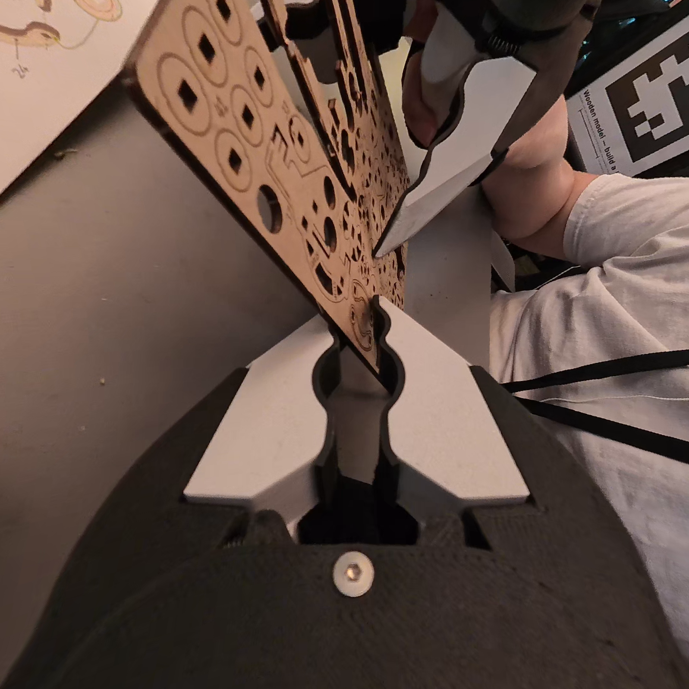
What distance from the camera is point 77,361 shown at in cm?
11.1

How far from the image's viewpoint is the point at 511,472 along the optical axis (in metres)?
0.067

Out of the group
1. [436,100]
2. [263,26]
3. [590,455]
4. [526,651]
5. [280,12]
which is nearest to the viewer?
[526,651]

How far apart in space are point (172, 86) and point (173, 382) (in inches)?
3.84

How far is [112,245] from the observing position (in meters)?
0.123

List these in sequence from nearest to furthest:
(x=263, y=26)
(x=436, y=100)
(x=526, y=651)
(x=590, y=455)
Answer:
(x=526, y=651) < (x=263, y=26) < (x=436, y=100) < (x=590, y=455)

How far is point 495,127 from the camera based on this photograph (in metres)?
0.140

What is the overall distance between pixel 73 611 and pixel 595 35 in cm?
167.5

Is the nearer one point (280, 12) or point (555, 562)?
point (555, 562)

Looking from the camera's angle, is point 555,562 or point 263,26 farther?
point 263,26

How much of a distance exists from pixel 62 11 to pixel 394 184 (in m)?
0.143

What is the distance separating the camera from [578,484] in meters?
0.064

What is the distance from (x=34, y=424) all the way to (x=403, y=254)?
181 millimetres

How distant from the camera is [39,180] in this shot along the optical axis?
0.370ft

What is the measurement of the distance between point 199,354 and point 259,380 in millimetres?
53

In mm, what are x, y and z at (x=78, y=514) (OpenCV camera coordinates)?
(-74, 48, 105)

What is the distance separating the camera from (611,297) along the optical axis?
305 mm

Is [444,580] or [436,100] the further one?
[436,100]

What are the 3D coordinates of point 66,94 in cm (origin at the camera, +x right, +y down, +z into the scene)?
(-8.8, -8.0, 11.3)

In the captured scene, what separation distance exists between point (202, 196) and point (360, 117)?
0.073m

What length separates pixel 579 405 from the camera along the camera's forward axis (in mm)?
301

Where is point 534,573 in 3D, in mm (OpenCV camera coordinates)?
(29, 35, 53)

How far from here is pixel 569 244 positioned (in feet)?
1.201
